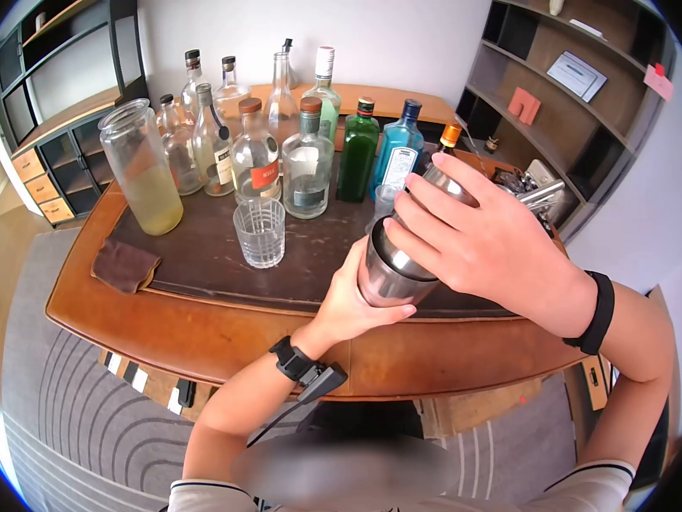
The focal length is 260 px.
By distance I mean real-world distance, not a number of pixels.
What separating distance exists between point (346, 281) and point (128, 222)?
21.67 inches

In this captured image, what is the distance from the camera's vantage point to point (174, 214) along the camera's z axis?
0.433 m

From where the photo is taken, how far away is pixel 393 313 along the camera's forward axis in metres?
0.269

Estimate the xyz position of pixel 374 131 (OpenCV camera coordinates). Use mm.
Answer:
(62, -229, 441)

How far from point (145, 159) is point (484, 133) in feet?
6.135

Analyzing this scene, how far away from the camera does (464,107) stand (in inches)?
54.95

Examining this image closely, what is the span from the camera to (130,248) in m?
0.420

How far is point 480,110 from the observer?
4.407 ft

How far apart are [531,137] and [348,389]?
4.551 ft

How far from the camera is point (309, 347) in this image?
0.294m

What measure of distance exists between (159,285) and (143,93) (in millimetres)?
1446

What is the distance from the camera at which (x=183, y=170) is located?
479mm

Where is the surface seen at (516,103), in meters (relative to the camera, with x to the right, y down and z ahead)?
(1.017, -0.855, 1.056)

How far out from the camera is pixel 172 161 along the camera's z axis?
1.430 feet

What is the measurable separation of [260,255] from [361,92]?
1.311 meters

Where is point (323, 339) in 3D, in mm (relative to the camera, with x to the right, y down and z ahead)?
(-20, 98, 295)

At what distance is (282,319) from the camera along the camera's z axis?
38.1 cm
